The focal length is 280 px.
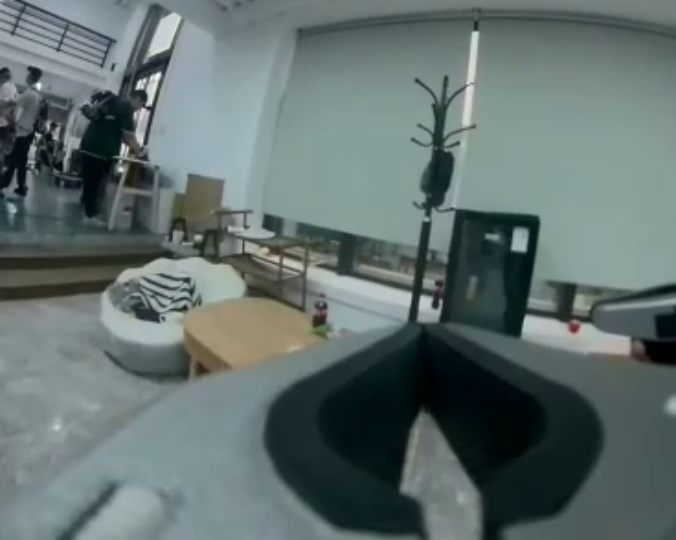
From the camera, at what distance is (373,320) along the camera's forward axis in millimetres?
3227

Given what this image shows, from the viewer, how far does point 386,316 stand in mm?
3156

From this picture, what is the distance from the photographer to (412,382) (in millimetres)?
109

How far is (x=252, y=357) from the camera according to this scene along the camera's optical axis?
1793 mm

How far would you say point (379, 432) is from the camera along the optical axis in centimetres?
9.4

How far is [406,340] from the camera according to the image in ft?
0.347

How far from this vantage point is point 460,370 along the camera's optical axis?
9.1 centimetres

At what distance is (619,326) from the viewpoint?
0.150 meters

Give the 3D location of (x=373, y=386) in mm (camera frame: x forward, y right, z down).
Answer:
(93, 10, 39)

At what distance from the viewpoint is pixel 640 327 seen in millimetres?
137

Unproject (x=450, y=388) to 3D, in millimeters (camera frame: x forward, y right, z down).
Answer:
(97, 38, 45)

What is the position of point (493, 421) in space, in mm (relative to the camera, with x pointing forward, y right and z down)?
(76, 43, 49)
